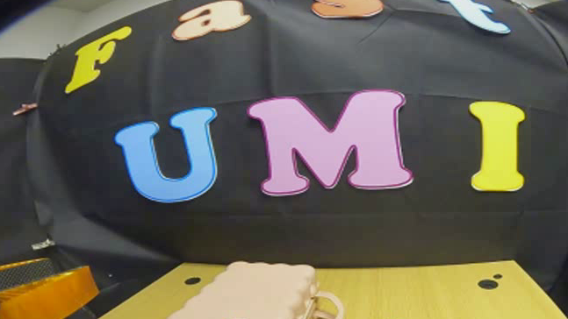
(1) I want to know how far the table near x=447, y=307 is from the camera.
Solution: 17.5 in
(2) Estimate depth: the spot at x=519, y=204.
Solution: 21.3 in
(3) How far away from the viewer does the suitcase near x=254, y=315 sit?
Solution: 14.7 in
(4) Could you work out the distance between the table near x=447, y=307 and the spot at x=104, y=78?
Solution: 44.8 in
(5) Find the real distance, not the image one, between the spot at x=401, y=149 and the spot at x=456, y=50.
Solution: 13.9 in
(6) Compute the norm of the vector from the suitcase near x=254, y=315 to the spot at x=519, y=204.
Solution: 28.4 in
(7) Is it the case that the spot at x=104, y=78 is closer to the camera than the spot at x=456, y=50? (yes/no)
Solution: No
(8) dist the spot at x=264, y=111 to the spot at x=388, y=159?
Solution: 12.9 in
